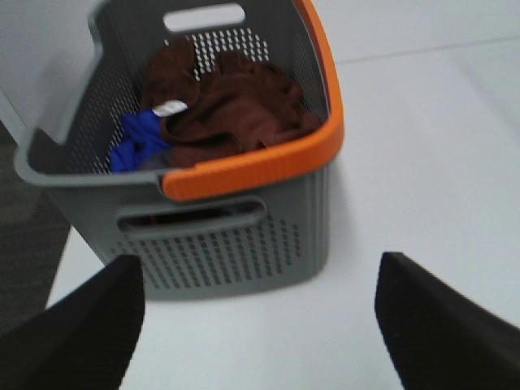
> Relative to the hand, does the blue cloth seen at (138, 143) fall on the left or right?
Left
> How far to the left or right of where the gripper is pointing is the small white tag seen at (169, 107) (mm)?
Left by 98 mm
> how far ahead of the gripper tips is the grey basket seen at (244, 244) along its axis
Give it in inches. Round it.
8 in
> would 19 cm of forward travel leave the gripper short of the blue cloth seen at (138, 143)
Yes
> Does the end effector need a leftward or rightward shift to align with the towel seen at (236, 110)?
Left
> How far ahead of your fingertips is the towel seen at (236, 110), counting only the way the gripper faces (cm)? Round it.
39 cm
